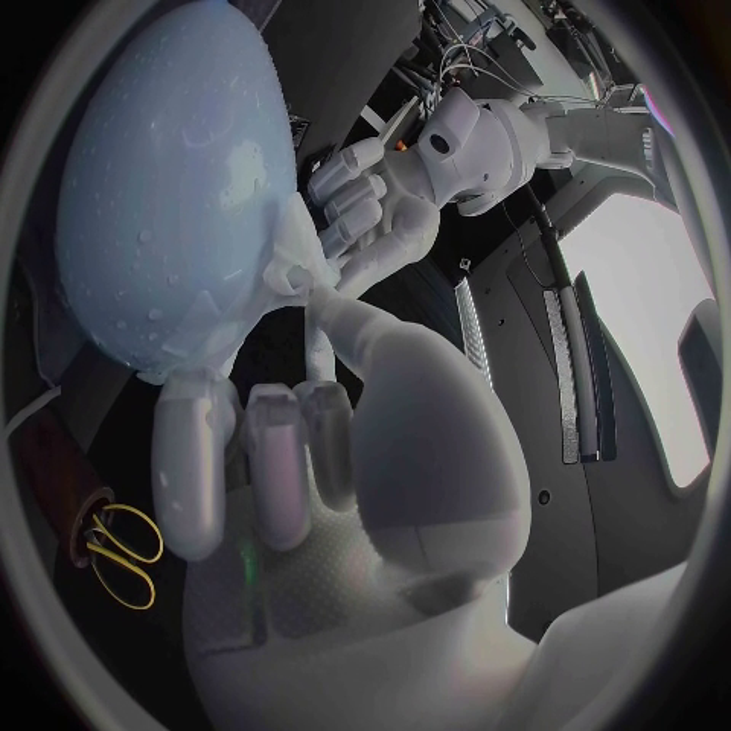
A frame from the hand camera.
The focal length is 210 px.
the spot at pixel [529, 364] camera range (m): 1.39
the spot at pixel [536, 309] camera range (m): 1.49
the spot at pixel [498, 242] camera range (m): 2.30
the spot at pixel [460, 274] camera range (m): 2.71
